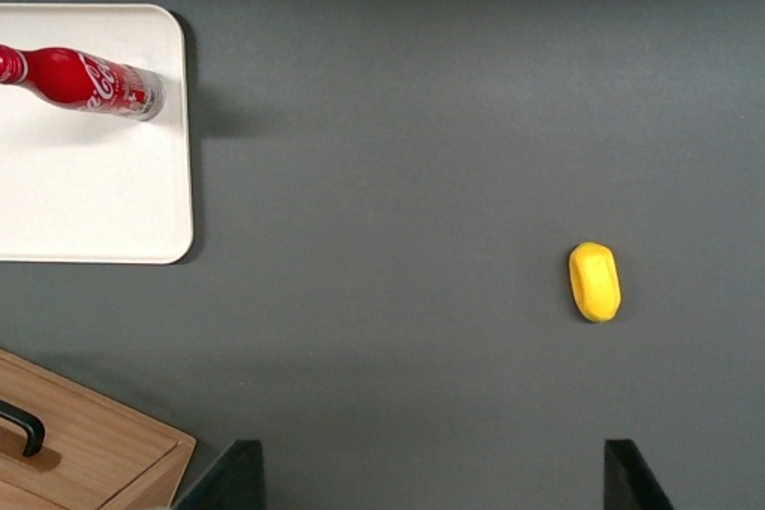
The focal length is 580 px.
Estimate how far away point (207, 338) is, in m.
0.632
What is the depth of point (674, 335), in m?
0.619
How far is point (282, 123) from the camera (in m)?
0.600
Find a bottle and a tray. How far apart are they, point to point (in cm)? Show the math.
Bottle: at (72, 80), depth ≈ 47.8 cm
Tray: at (78, 186), depth ≈ 61.4 cm
Gap in the image plane ≈ 11.3 cm
Depth gap = 61.4 − 47.8 = 13.6 cm
Distance = √(gap in the image plane² + depth gap²) = √(11.3² + 13.6²) = 17.7 cm
